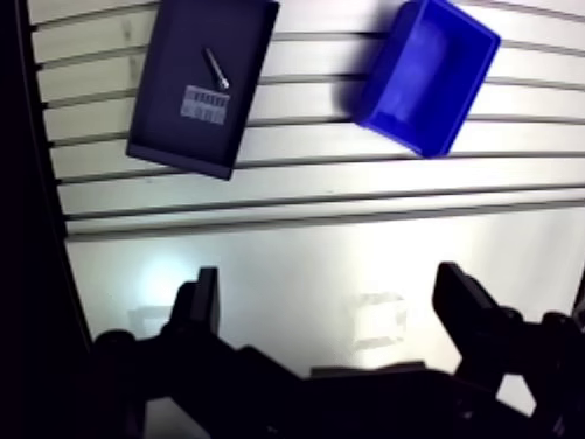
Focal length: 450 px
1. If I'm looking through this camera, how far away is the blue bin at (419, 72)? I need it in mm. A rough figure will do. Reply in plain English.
Looking through the camera, the blue bin at (419, 72) is about 509 millimeters away.
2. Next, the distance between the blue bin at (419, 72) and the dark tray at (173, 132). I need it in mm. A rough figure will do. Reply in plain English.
In the real scene, the blue bin at (419, 72) and the dark tray at (173, 132) are separated by 303 millimeters, point to point.
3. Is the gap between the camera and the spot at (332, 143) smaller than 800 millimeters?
yes
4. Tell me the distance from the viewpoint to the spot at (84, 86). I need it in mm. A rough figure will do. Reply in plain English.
From where the picture was taken, the spot at (84, 86) is about 472 millimeters away.
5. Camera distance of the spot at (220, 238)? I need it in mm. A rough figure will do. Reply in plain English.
The camera is separated from the spot at (220, 238) by 553 millimeters.
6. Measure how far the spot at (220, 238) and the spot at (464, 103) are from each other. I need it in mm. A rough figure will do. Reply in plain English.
The vector from the spot at (220, 238) to the spot at (464, 103) has a length of 333 millimeters.
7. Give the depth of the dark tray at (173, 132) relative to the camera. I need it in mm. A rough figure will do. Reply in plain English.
From the lens, the dark tray at (173, 132) is about 500 millimeters away.
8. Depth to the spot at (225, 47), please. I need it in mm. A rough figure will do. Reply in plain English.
Along the camera's viewing axis, the spot at (225, 47) is 471 millimeters out.
